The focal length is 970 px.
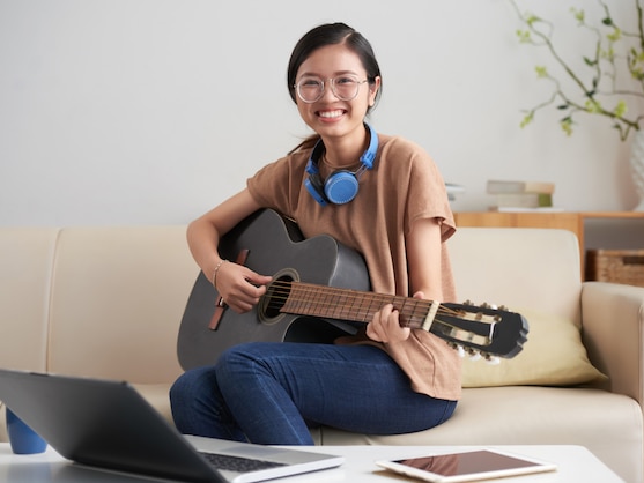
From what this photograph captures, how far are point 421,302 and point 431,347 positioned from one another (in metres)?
0.30

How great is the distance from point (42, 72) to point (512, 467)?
8.98ft

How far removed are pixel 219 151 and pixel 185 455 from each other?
2491mm

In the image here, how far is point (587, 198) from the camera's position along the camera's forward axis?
356 centimetres

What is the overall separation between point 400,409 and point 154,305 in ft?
3.17

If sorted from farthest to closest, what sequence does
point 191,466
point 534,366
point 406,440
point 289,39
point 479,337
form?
point 289,39
point 534,366
point 406,440
point 479,337
point 191,466

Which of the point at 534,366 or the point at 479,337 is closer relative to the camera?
the point at 479,337

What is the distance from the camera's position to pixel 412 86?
3.52m

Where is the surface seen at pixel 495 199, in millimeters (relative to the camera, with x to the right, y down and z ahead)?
(628, -153, 3502)

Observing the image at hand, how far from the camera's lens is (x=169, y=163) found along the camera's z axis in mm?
3457

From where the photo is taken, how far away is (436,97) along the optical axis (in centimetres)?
352

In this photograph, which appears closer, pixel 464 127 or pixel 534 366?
pixel 534 366

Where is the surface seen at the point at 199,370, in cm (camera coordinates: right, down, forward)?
(-25, 26, 197)

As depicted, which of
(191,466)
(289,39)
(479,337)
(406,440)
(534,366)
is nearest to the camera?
(191,466)

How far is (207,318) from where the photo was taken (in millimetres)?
2282

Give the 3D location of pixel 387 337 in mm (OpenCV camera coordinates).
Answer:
(118, 173, 1731)

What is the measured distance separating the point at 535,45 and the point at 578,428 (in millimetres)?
1858

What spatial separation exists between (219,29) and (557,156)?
1.32m

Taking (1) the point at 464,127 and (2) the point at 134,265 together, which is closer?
(2) the point at 134,265

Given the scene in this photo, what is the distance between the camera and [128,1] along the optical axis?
11.3ft

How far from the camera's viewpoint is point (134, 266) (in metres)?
2.68

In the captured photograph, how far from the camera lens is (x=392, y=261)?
6.60ft

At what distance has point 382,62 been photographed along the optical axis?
3.51 m
